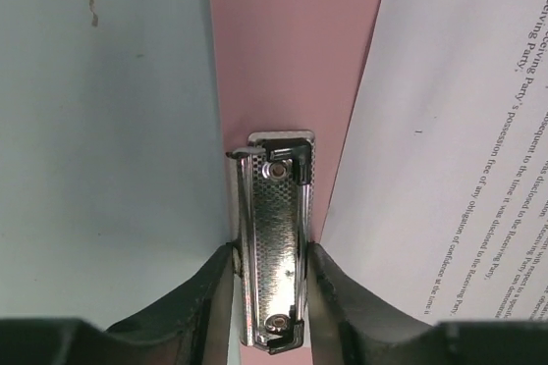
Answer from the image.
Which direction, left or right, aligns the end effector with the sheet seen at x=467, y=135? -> right
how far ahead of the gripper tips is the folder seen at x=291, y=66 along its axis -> 2.4 centimetres
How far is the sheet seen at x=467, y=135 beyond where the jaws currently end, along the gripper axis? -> 1.9 centimetres
